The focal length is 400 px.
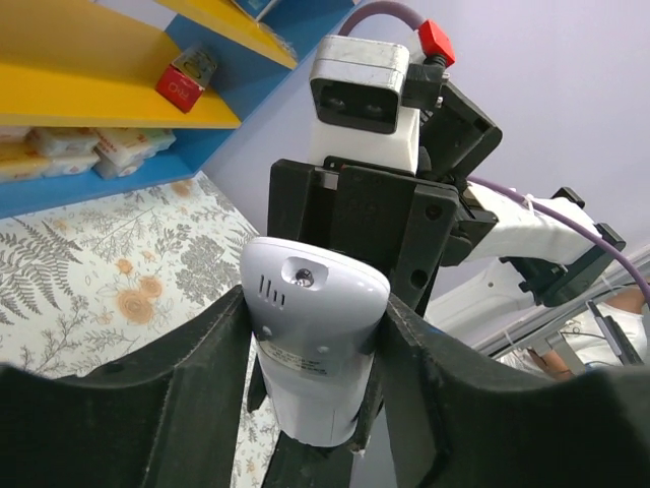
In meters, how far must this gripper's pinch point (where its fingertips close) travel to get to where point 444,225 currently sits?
0.077

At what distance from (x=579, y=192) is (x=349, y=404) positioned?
746 mm

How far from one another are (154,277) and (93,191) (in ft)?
0.429

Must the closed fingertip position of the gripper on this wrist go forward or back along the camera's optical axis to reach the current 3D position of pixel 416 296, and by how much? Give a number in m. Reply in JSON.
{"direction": "forward", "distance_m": 0.041}

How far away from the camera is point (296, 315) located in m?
0.114

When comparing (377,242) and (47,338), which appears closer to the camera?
(377,242)

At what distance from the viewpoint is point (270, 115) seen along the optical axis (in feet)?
2.505

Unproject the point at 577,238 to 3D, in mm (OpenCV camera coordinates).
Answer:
(273, -10, 414)

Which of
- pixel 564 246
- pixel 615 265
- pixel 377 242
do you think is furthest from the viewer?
pixel 615 265

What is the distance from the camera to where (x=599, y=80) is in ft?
2.132

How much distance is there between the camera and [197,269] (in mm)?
575

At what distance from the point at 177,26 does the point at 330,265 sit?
68.9 centimetres

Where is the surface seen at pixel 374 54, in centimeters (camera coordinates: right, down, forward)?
(2.4, -8.3, 16.9)

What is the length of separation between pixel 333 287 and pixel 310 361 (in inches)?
1.26

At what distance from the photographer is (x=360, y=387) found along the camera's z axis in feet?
0.474

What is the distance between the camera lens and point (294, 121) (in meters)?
0.760

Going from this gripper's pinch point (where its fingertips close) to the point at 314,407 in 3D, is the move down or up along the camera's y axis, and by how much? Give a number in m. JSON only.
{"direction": "down", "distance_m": 0.043}

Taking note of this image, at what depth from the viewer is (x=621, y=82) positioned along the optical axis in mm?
646

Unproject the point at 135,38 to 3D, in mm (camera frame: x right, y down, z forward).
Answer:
(-250, -289, 543)

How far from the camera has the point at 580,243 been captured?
1.380 ft

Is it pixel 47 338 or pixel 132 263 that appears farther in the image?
pixel 132 263

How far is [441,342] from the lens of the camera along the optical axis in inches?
3.65

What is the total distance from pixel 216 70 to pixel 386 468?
683 millimetres

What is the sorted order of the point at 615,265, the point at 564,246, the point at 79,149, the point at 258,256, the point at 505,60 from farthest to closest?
the point at 615,265
the point at 505,60
the point at 79,149
the point at 564,246
the point at 258,256

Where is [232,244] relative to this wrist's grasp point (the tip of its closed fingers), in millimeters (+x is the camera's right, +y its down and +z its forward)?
(-146, -24, 542)

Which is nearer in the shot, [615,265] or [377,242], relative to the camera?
[377,242]

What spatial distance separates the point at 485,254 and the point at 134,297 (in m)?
0.381
